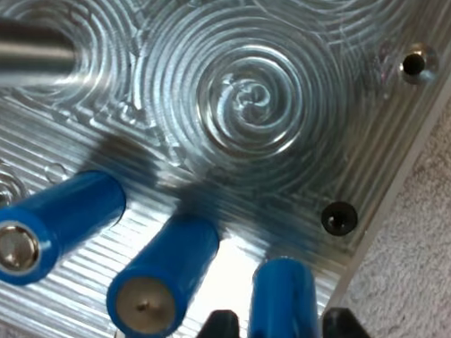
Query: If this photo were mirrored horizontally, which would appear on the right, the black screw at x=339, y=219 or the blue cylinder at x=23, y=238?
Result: the blue cylinder
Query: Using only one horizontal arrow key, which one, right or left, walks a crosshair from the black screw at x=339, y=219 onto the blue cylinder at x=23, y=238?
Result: left
